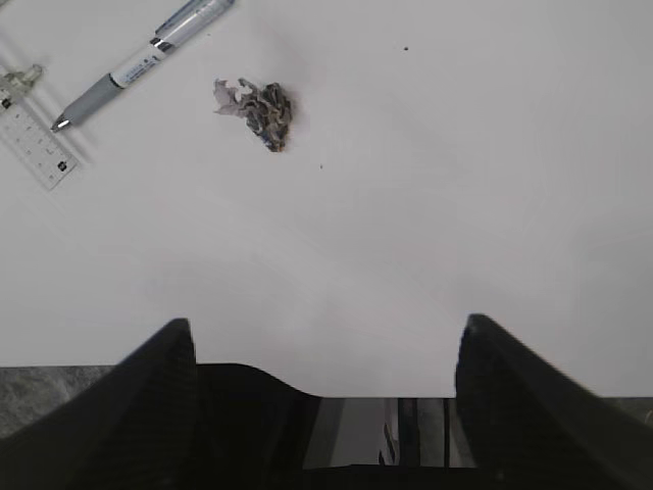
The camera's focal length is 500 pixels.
point (x=61, y=141) depth from viewpoint = 31.7 centimetres
farther from viewpoint point (x=465, y=365) vs point (x=128, y=279) = point (x=128, y=279)
est. distance point (x=61, y=141) to point (x=465, y=365) = 29.8 centimetres
depth of point (x=99, y=198) = 32.5 centimetres
